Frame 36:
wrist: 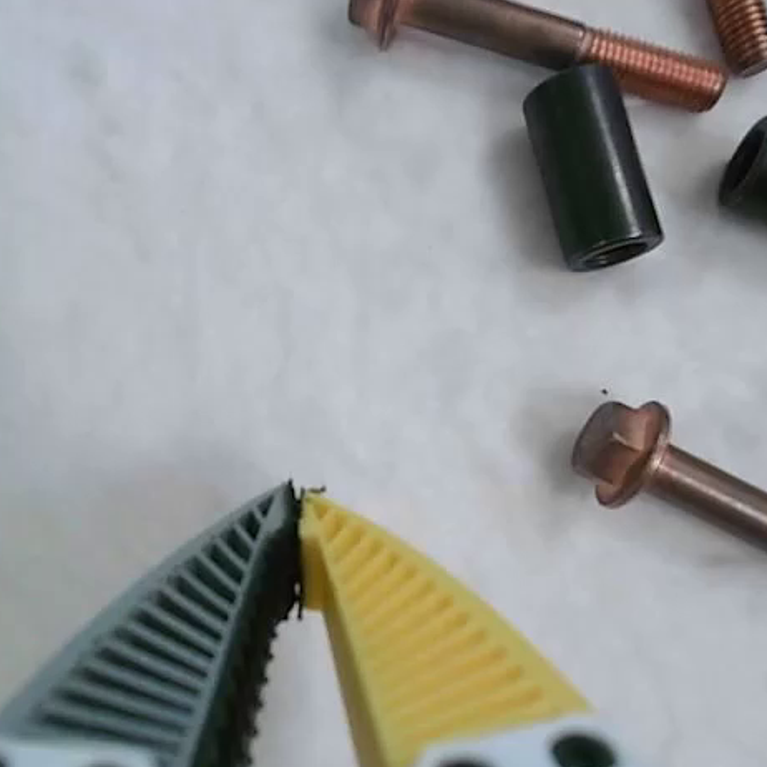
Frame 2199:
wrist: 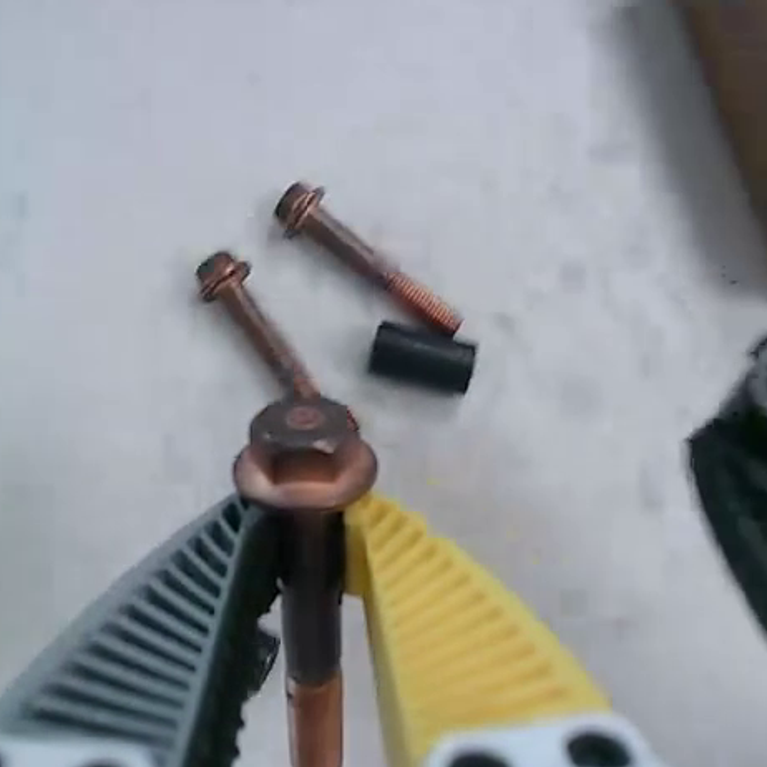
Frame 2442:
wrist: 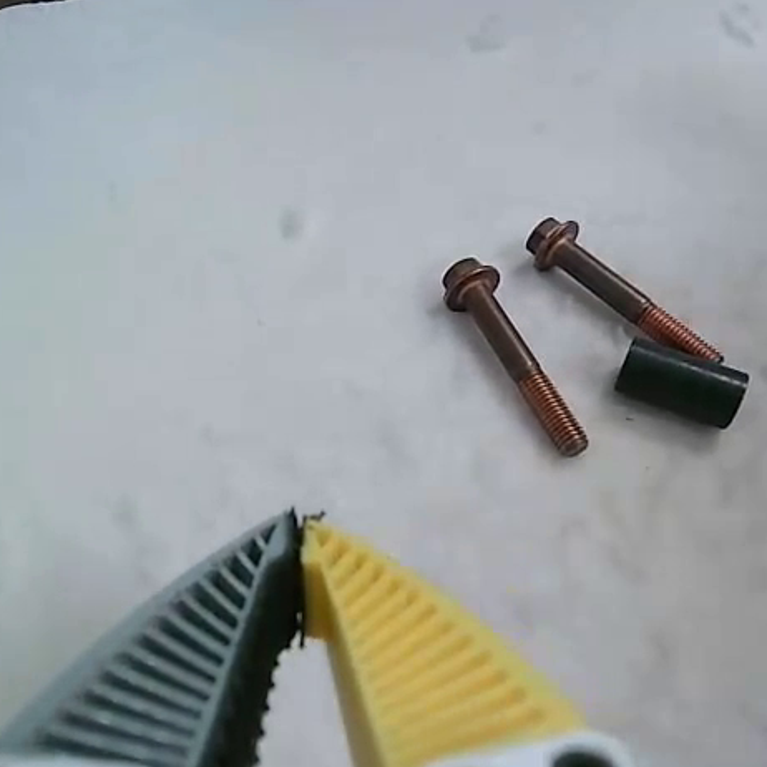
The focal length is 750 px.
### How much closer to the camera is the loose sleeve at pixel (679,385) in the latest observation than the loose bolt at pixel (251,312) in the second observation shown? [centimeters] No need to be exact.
3 cm

